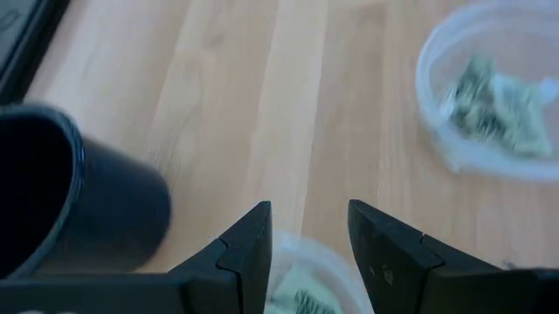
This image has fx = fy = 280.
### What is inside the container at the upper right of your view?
A crumpled, pale green and darker green item is in it.

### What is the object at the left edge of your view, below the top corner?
It is a dark, round, open container that looks like a cup.

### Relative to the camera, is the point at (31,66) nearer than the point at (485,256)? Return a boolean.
false

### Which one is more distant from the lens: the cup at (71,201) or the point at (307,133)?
the point at (307,133)

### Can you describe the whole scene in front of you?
I'm looking down at a light wooden surface, with my two black gripper fingers at the bottom of the view. There is a dark, cup-like container on the left, and two pale, translucent containers, one at the upper right and one partly hidden near my fingers. Both pale containers hold something greenish and crumpled, and the view is rather blurry.

